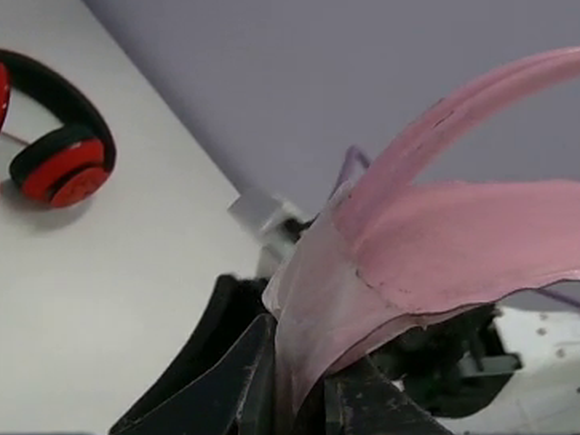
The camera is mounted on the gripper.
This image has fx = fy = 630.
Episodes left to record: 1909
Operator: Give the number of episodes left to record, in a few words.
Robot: 1909 episodes
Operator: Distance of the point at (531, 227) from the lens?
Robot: 123 mm.
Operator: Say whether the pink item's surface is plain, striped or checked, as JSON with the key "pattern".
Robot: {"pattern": "plain"}
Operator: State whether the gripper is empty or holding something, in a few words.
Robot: Holding something
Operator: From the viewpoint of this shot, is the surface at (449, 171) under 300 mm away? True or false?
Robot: False.
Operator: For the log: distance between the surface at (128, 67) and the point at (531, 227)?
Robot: 857 mm.
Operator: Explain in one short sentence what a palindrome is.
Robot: A palindrome is a word or phrase that reads the same forwards and backwards.
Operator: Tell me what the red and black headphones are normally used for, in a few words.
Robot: Listening to audio
